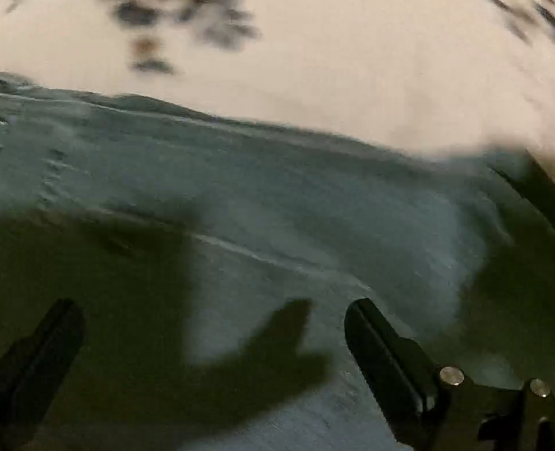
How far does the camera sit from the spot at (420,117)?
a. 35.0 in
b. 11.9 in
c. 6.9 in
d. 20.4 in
c. 6.9 in
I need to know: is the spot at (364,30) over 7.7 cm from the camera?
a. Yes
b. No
a. Yes
